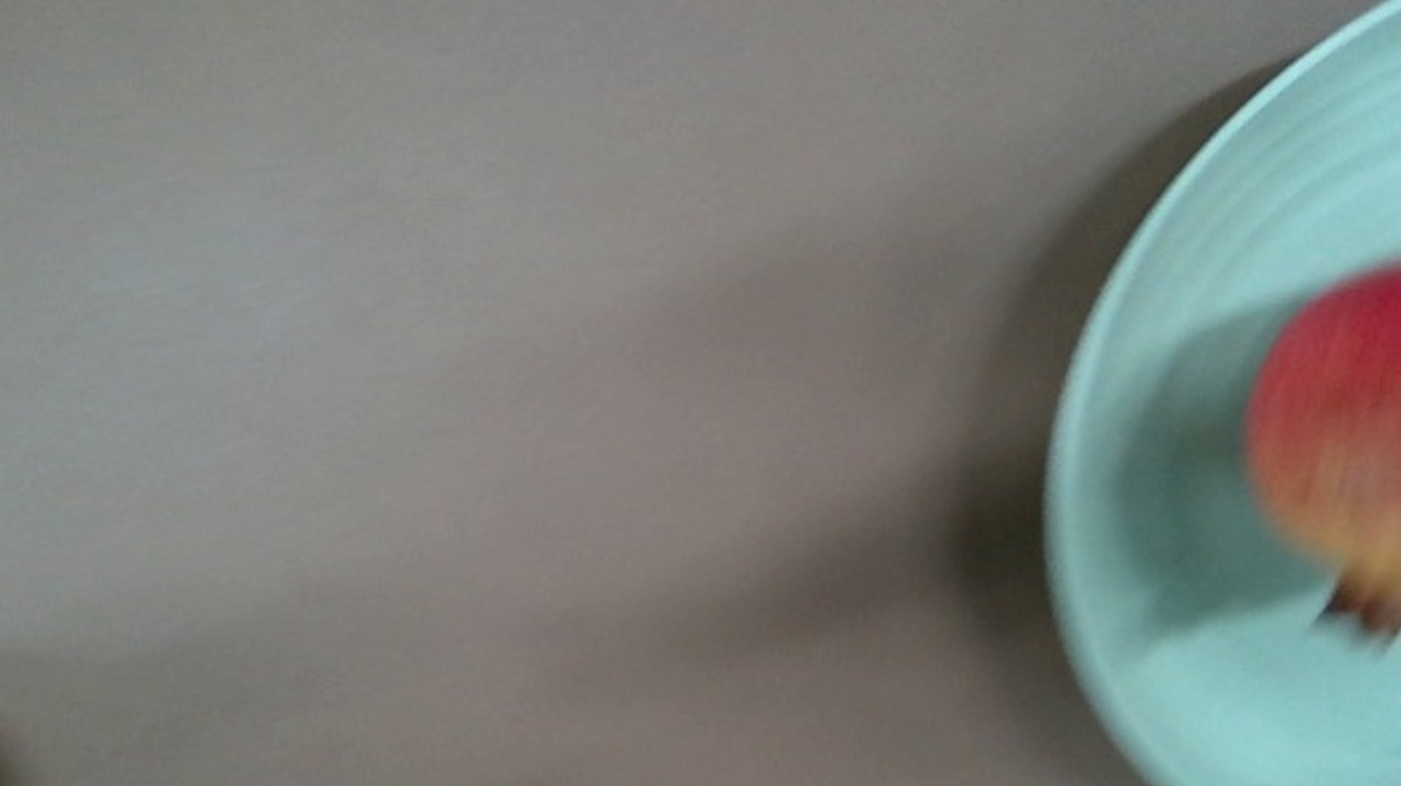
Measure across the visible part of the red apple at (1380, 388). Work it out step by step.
Actual size ≈ 6.4 cm
Opposite edges: (1380, 272), (1380, 599)
Size in the image = 599 - 272 = 327 px
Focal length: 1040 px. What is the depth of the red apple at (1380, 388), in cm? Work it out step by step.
Distance from the camera = focal length × actual size / size in the image = 1040 × 6.4 / 327 = 20.4 cm
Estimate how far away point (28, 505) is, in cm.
29.5
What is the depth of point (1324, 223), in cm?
24.8
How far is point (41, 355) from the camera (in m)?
0.283
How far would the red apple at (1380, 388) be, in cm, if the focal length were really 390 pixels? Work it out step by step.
Distance from the camera = focal length × actual size / size in the image = 390 × 6.4 / 327 = 7.6 cm
